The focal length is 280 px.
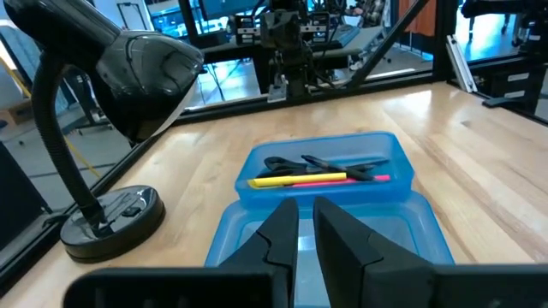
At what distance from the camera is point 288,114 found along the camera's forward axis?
0.65m

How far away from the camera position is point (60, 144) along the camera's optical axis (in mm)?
315

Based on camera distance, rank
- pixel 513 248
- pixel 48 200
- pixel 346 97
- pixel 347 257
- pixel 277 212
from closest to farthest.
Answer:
pixel 347 257 < pixel 277 212 < pixel 513 248 < pixel 346 97 < pixel 48 200

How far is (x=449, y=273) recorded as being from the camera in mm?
35

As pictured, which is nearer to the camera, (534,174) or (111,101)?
(111,101)

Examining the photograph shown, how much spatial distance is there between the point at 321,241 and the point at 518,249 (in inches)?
9.93

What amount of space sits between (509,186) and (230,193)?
34.1 cm

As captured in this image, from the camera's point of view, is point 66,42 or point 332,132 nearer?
point 66,42

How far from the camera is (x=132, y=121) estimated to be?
273 millimetres

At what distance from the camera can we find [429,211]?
28.1 cm

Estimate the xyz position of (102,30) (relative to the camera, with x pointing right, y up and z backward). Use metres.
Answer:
(-0.160, 0.116, -0.252)

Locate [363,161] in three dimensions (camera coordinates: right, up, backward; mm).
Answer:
(128, -7, -407)

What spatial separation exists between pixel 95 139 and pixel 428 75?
140.97 inches

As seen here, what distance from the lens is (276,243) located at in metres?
0.07

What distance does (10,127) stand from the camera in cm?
355.1

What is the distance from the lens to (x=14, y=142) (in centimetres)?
360.5

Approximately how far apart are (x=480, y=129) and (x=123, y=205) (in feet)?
1.76
